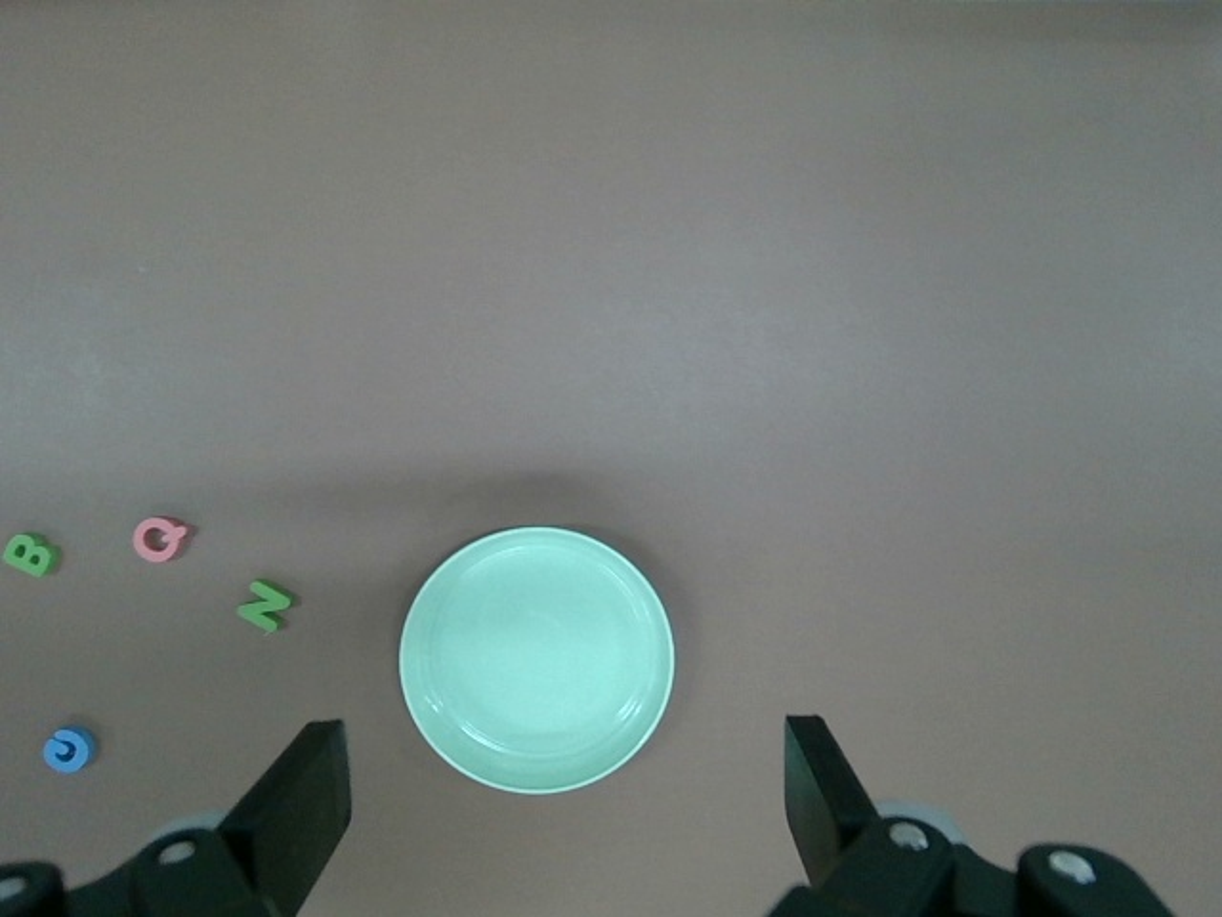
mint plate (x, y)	(537,660)
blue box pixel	Not found.
